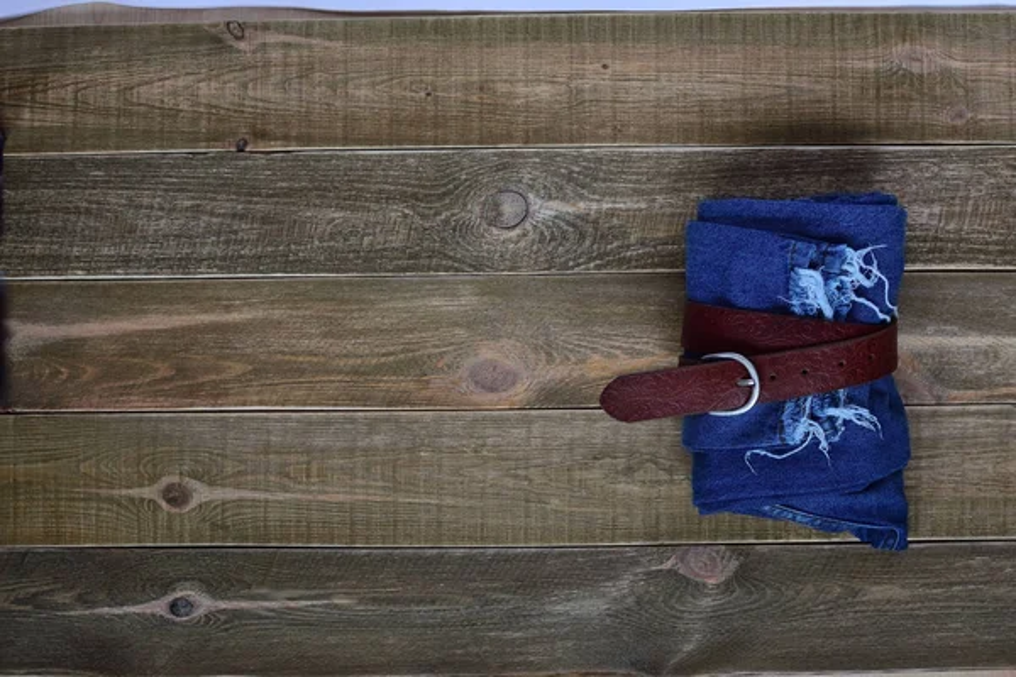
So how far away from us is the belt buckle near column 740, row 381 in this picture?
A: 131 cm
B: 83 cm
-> A: 131 cm
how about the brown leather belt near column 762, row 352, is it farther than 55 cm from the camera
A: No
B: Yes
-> B: Yes
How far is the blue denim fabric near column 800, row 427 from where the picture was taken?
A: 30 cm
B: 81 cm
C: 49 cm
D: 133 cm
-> D: 133 cm
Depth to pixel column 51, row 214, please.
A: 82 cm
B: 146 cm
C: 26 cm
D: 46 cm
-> B: 146 cm
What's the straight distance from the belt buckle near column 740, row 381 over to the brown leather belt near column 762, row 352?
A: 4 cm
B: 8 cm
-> A: 4 cm
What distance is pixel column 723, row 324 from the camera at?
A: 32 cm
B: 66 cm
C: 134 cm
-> C: 134 cm
